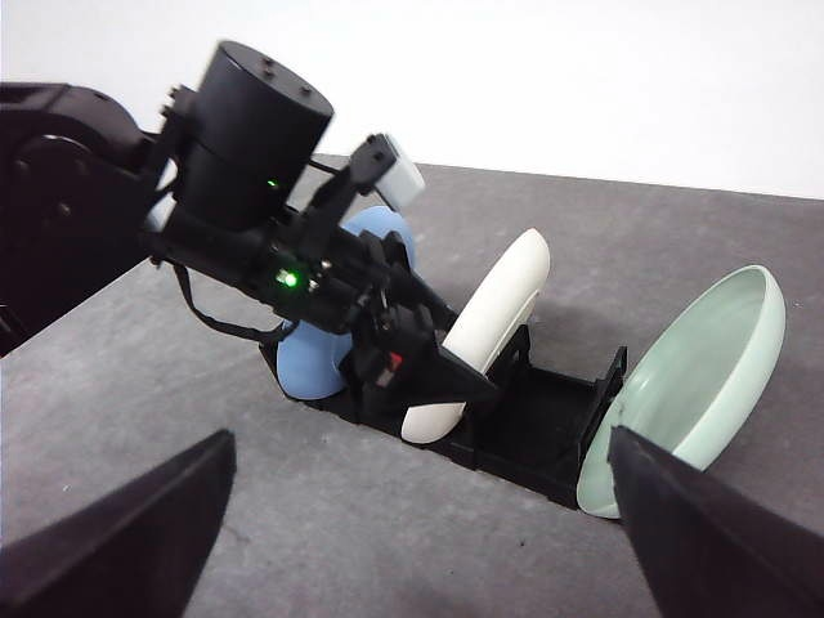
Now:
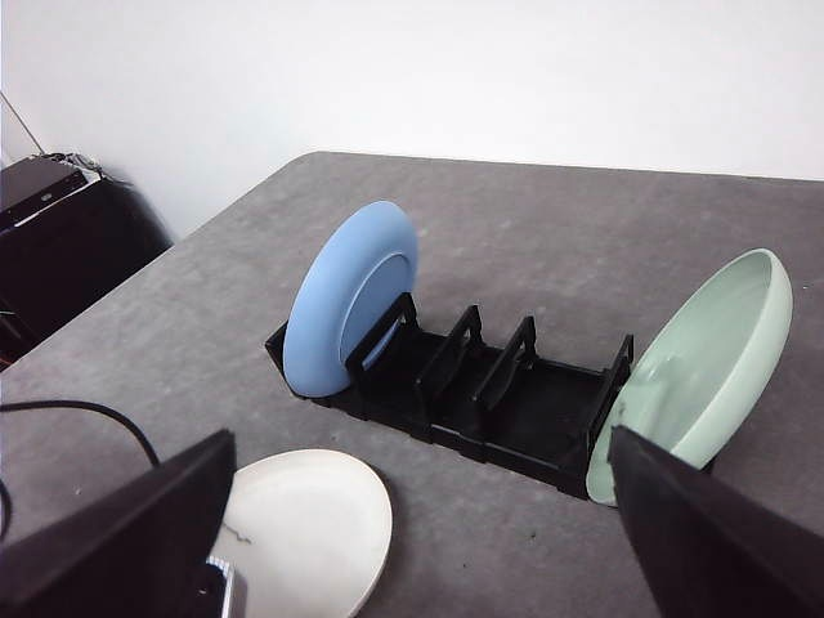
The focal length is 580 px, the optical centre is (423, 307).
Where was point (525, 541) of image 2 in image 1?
[514, 549]
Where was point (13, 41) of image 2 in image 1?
[14, 34]
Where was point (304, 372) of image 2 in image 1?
[297, 374]
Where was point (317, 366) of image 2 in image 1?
[310, 368]
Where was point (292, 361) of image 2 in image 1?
[286, 362]
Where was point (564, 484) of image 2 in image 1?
[554, 494]
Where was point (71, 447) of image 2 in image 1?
[59, 443]
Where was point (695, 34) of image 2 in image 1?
[695, 50]
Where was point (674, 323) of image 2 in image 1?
[667, 336]
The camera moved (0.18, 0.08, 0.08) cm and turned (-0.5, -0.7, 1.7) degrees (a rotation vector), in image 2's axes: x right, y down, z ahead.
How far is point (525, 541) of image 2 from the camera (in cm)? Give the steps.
Same point in image 1: (514, 549)
Lens distortion: small
Corrected for the turn = (514, 549) rotated by (0.5, 0.7, -1.7) degrees = (528, 541)
Disparity in x = 528 - 525 = 3 px, too small to triangulate
Depth: about 43.8 cm
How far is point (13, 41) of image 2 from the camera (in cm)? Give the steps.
Same point in image 1: (14, 34)
Lens distortion: small
Corrected for the turn = (14, 34) rotated by (0.5, 0.7, -1.7) degrees = (15, 42)
Disparity in x = 15 - 13 = 2 px, too small to triangulate
Depth: about 152.0 cm
